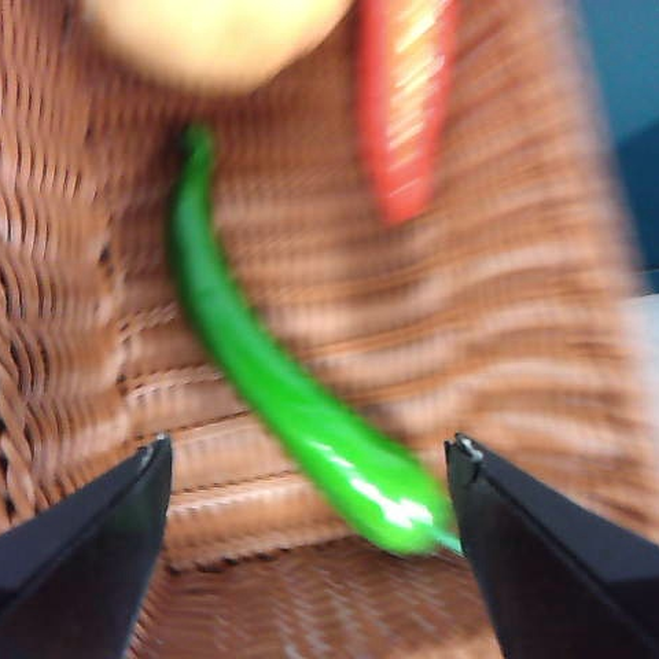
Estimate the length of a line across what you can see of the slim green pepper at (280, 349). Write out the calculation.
True span ≈ 14.6 cm
Opposite edges: (174, 192), (418, 554)
Span in the image = √((418 − 174)² + (554 − 192)²) = 437 px
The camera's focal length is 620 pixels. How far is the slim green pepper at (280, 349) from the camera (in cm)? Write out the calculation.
Distance from the camera = focal length × true span ÷ span in the image = 620 × 14.6 ÷ 437 = 20.7 cm
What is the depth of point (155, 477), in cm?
11.7
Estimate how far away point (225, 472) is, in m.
0.22
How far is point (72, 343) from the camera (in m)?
0.20
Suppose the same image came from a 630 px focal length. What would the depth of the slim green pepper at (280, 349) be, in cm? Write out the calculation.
Distance from the camera = focal length × true span ÷ span in the image = 630 × 14.6 ÷ 437 = 21.0 cm
